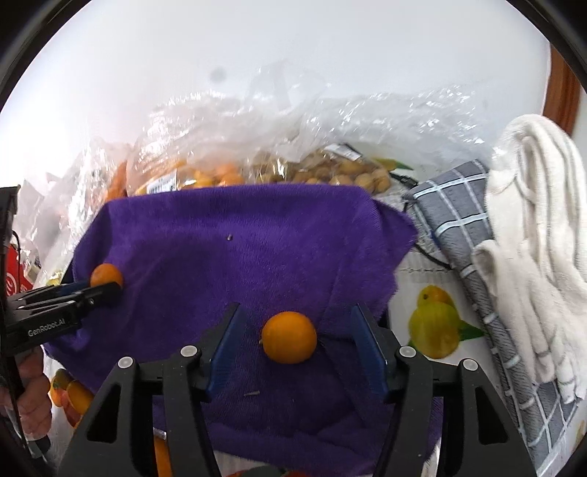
(1) Which of the two, the towel at (239,239) or point (341,353), is further from the camera? Use a full sentence.
Solution: Of the towel at (239,239) and point (341,353), the one with the larger depth is the towel at (239,239).
(2) Where along the depth axis is point (207,75), counting from the camera? (in inches) Use a full sentence.
Solution: Point (207,75) is at a depth of 8.1 inches.
(3) What depth does the camera see point (209,135) at? (in inches) Use a full sentence.
Solution: The camera's distance to point (209,135) comes out to 9.2 inches.
(4) Depth of point (482,255) from the viewer? (in inches) Use a full sentence.
Solution: From where the picture was taken, point (482,255) is about 5.3 inches away.
(5) farther from camera: point (329,127) or point (254,430)? Use a full sentence.
Solution: Of point (329,127) and point (254,430), the more distant from the viewpoint is point (329,127).
(6) How much distance lies between point (482,255) and the towel at (239,239), point to point? (in inches) Use a full sentence.
Solution: The distance separating point (482,255) and the towel at (239,239) is roughly 8.5 inches.
(7) Next, the distance between point (341,353) and point (209,135). (in inches) Use a full sentence.
Solution: Measured in 3D, the distance from point (341,353) to point (209,135) is 10.4 inches.
